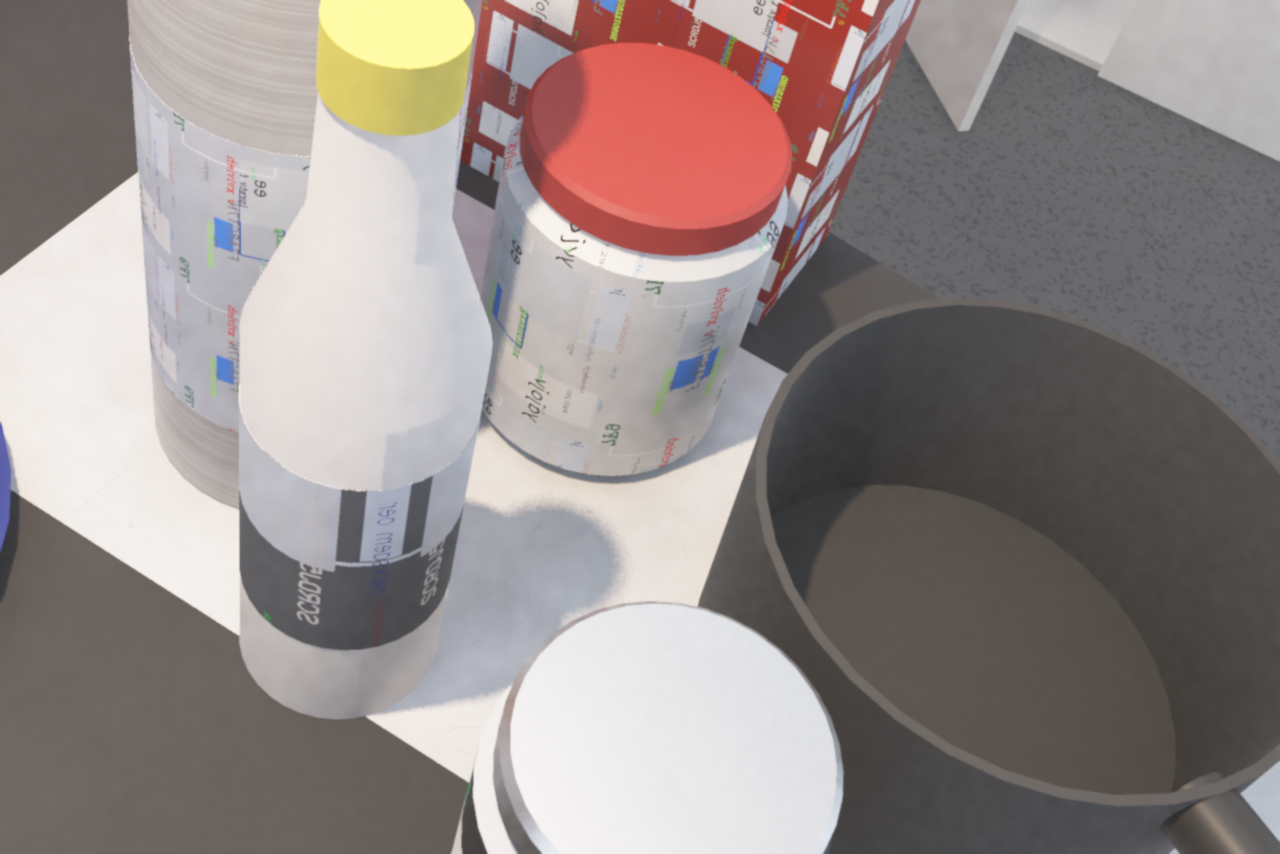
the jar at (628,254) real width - 86 mm.
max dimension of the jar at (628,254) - 141 mm.
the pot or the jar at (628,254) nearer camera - The jar.
